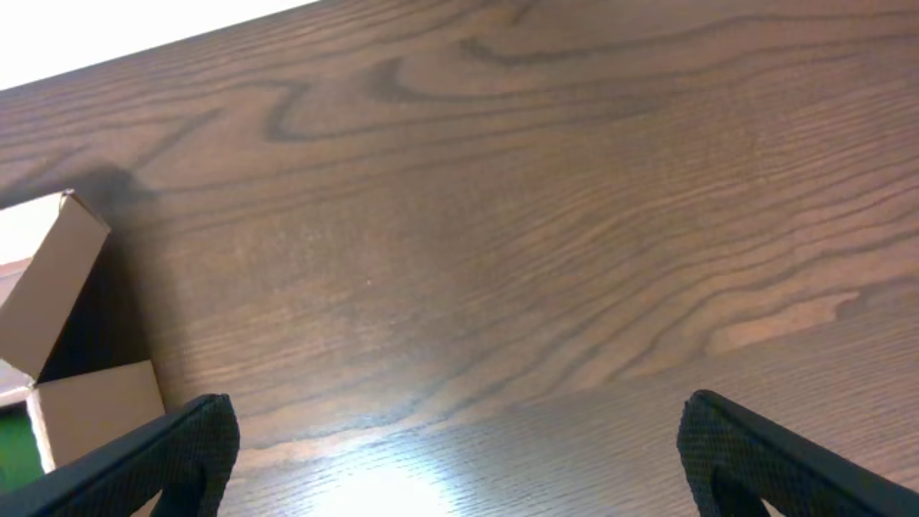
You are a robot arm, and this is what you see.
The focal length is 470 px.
How far does the arm still need to advance before the fingertips are even with the lid located at [52, 231]?
Answer:
0.21 metres
Is the lid located at [52, 231] sitting left or right of the fingertips?
Answer:
Left
